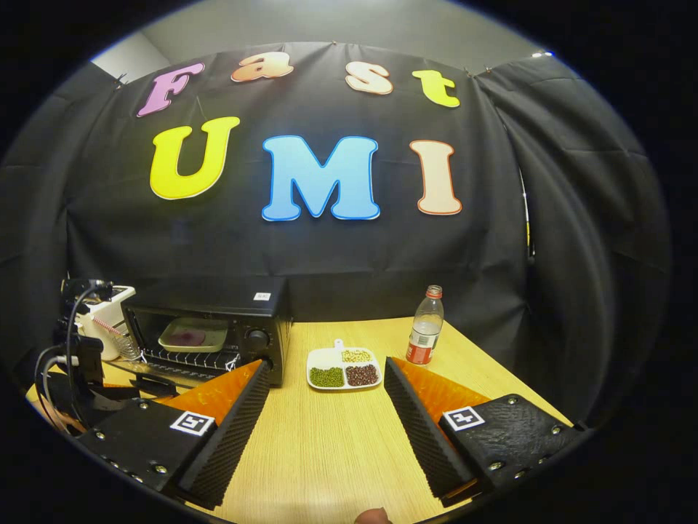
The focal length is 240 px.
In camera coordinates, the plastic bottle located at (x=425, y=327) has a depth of four hundred thirty-eight millimetres.
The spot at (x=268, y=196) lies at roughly six hundred twenty-six millimetres from the camera.
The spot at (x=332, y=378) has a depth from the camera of four hundred twelve millimetres.
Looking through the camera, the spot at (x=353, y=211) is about six hundred seventy-four millimetres away.
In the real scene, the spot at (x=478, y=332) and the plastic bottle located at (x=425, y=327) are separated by five hundred twenty-nine millimetres, point to point.
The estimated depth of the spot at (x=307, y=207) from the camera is six hundred fifty-two millimetres.
